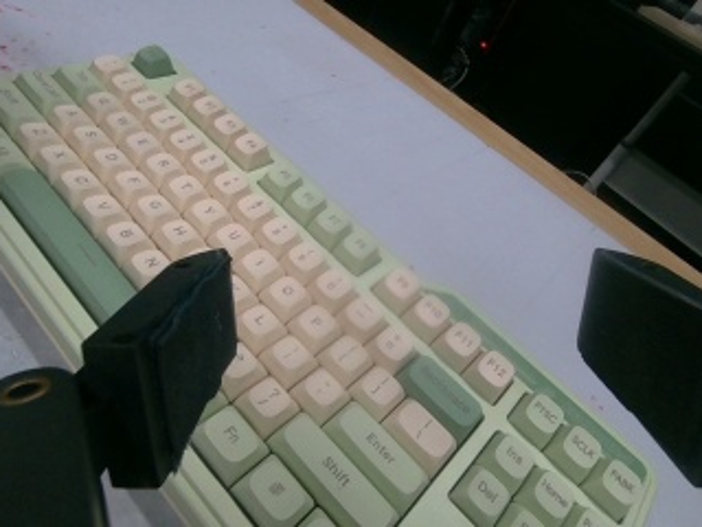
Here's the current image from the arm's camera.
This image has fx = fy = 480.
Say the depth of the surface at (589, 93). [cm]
153.8cm
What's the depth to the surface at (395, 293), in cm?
22.0cm
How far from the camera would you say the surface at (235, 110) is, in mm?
348mm
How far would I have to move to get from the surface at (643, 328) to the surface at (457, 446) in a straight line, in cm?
12.3cm
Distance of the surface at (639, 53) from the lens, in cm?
139.7cm
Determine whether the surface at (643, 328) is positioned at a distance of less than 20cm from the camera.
yes
